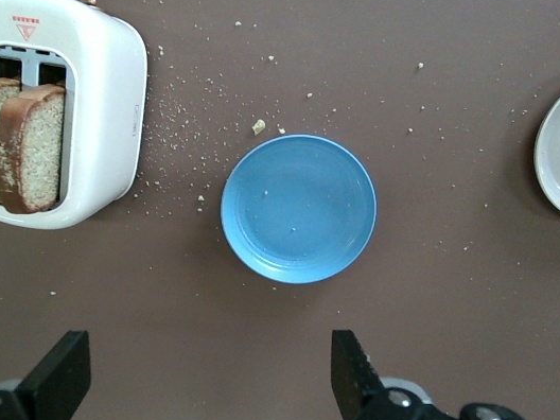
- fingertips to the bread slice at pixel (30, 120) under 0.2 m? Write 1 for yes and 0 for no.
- 0
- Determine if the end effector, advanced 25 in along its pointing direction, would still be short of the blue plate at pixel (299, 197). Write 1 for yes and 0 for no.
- 0
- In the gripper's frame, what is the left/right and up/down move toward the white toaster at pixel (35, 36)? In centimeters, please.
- 16.9 cm to the left and 17.4 cm up
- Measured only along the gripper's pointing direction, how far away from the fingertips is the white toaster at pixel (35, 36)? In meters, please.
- 0.211 m
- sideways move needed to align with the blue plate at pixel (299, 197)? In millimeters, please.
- 91 mm to the right
